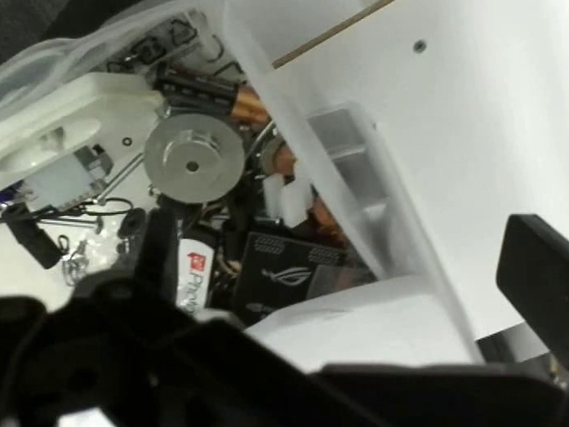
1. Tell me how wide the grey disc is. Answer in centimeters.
roughly 4.2 centimeters
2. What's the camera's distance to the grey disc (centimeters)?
roughly 25.1 centimeters
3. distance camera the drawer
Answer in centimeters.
roughly 22.5 centimeters
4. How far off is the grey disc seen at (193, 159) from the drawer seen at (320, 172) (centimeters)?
roughly 5.6 centimeters
